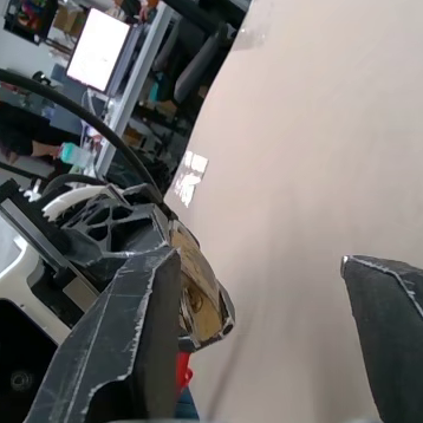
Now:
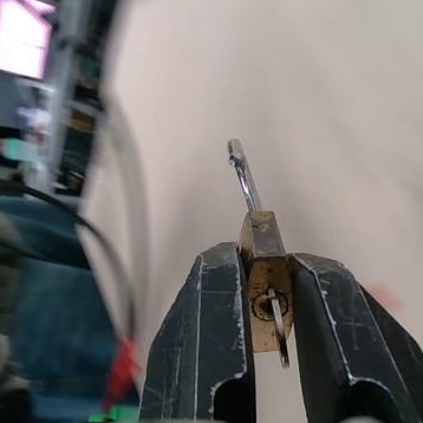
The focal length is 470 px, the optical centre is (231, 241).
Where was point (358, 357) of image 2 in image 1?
on the gripper
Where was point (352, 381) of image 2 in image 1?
on the gripper
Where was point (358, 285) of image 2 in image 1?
on the gripper
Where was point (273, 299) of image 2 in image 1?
moved
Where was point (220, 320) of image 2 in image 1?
on the gripper
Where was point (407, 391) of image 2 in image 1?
on the gripper
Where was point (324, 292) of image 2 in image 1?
on the gripper
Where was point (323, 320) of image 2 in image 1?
on the gripper
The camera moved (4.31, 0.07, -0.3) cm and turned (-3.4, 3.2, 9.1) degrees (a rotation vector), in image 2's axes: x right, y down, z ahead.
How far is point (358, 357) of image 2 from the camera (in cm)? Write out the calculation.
Match in image 1: it moves with the camera, so can't triangulate
Depth ≈ 6.5 cm
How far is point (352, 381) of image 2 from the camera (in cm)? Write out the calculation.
Match in image 1: it moves with the camera, so can't triangulate
Depth ≈ 6.2 cm
